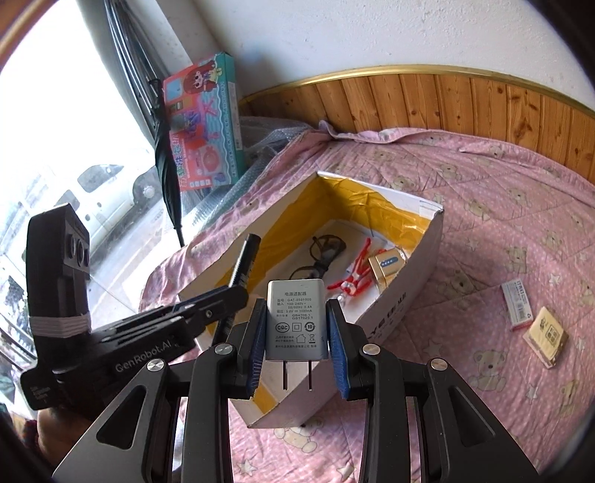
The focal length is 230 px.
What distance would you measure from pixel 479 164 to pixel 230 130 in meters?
0.742

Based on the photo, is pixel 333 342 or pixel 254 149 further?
pixel 254 149

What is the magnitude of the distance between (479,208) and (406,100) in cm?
34.3

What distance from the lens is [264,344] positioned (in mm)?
101

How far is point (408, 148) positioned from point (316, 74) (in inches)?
14.28

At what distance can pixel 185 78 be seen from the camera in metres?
0.605

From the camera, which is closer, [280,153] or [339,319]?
[339,319]

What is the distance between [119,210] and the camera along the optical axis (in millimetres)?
2894

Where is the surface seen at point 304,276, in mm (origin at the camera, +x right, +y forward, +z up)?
(16, 381, -49)

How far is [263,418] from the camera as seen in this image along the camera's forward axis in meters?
0.155

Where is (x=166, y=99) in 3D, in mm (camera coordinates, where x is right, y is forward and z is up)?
(-506, 658, 577)

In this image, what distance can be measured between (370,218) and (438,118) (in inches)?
14.84

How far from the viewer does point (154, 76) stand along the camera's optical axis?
68.5 centimetres

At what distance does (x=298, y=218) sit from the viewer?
1.312ft

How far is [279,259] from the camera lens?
1.341 feet

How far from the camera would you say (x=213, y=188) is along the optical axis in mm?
788

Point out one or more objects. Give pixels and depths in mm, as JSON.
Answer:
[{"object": "folded umbrella", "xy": [167, 159], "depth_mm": 654}, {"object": "toy carton", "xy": [203, 122], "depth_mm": 679}, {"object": "grey power adapter", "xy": [296, 320], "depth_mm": 109}, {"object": "white cardboard box", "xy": [396, 301], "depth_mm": 226}, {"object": "gold power bank", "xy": [386, 263], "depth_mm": 300}]

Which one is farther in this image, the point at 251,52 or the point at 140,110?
the point at 140,110
